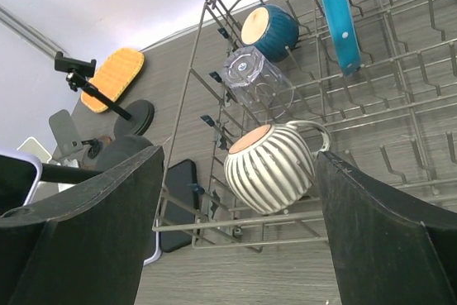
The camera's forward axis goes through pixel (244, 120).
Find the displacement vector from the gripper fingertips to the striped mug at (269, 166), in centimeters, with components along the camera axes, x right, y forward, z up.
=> 2.9, 17.9, -2.9
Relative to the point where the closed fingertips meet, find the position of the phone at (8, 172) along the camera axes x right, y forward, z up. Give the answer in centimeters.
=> -18.2, 10.2, -2.3
